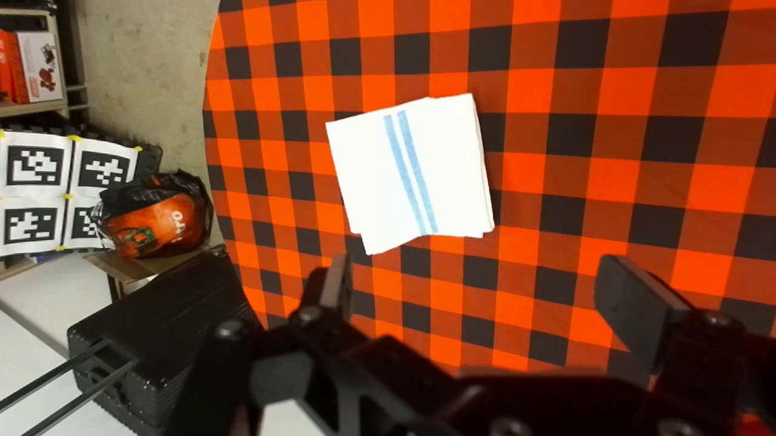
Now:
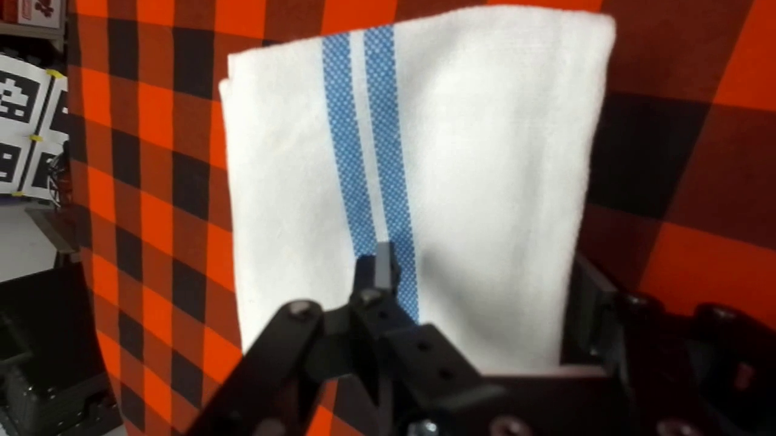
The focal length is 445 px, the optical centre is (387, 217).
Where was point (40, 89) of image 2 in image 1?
[65, 154]
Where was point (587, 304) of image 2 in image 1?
on the gripper
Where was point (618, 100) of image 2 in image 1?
[482, 116]
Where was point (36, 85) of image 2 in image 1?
[61, 151]
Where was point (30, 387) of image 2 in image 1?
[148, 381]
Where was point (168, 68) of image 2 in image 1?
[280, 130]
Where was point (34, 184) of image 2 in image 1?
[73, 236]
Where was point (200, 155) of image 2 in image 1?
[306, 170]
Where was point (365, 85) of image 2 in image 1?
[398, 131]
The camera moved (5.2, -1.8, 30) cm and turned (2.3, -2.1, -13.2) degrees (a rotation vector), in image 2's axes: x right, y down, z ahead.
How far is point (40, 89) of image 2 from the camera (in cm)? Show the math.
Match in image 1: (65, 154)
Lens distortion: small
With the camera's turn undone = (65, 154) rotated by (-2.3, 2.1, 13.2) degrees = (111, 106)
Disparity in x = 111 - 40 = 71 px
Pixels from centre = 111 - 387 = -276 px
Depth = (focal length * move right - pixels from centre * move ahead) / disparity = (445 * 5.2 - (-276) * 30) / 71 = (2314 - (-8280)) / 71 = 10594 / 71 = 149.2 cm
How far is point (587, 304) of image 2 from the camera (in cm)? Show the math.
Match in image 1: it moves with the camera, so can't triangulate
Depth ≈ 13.9 cm
